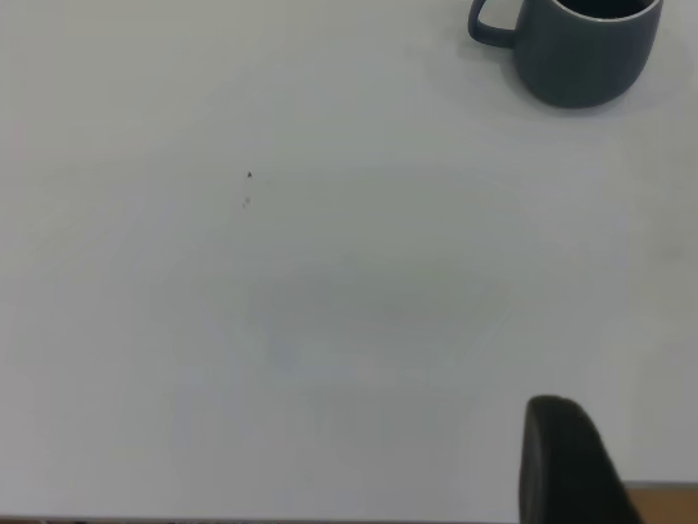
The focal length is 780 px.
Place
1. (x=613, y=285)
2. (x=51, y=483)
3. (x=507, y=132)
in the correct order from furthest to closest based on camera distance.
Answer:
1. (x=507, y=132)
2. (x=613, y=285)
3. (x=51, y=483)

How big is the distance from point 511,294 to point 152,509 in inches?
9.92

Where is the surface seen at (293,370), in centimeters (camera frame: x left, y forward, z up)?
(3.4, 48.4, -6.7)

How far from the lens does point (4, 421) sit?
479 mm

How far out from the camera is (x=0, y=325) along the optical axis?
50.6 cm

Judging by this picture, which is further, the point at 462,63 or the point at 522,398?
the point at 462,63

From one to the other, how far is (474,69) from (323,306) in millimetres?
215

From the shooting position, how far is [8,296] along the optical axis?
20.29 inches

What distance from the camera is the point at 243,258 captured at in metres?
0.520

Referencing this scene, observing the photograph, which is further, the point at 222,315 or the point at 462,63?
the point at 462,63

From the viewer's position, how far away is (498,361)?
0.481m

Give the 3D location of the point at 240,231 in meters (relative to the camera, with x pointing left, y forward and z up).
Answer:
(0.073, 0.528, 0.020)

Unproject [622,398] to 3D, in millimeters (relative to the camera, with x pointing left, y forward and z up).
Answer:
(-163, 468, -82)

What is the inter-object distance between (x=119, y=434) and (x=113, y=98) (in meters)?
0.250

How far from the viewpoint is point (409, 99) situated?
57.0 centimetres

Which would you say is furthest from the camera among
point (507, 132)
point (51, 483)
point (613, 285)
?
point (507, 132)

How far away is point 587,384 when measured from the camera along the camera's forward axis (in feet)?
1.549

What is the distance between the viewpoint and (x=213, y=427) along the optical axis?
1.546ft

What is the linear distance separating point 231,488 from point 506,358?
0.594 ft

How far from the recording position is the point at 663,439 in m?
0.456

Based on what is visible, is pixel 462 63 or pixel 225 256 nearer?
pixel 225 256

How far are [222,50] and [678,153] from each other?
0.336 metres

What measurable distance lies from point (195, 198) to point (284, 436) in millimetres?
178
